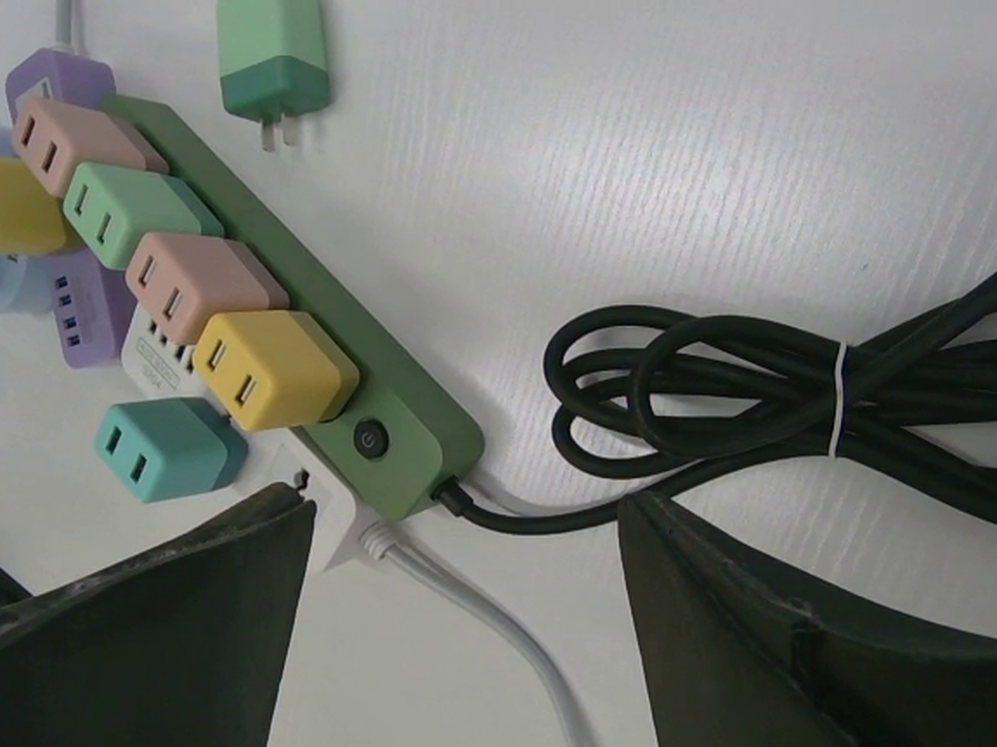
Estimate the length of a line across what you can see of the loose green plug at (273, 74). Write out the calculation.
Real span: about 4.4 cm
Edge pixels: (221, 77), (327, 71)
Span in the image = sqrt((327 - 221)^2 + (77 - 71)^2) = 106 px
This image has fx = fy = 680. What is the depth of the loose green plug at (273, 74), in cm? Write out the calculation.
Distance from the camera = focal length * real span / span in the image = 680 * 4.4 / 106 = 28.2 cm
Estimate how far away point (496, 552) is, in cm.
28.0
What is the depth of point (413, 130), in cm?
27.0
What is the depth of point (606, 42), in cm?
22.8
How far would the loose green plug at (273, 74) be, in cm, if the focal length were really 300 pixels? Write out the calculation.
Distance from the camera = focal length * real span / span in the image = 300 * 4.4 / 106 = 12.5 cm
